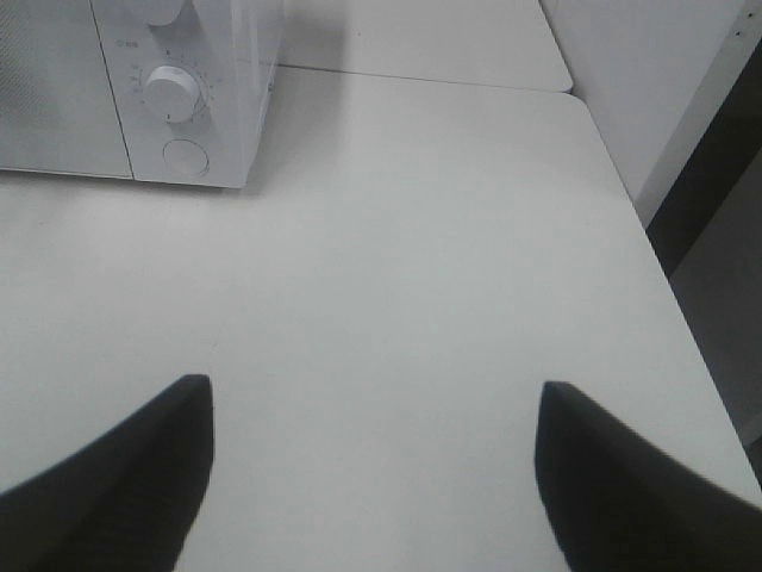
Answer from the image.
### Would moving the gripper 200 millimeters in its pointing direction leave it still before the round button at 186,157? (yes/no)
Yes

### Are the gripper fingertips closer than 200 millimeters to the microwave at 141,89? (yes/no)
No

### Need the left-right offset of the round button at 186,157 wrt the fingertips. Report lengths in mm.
155 millimeters to the left, approximately.

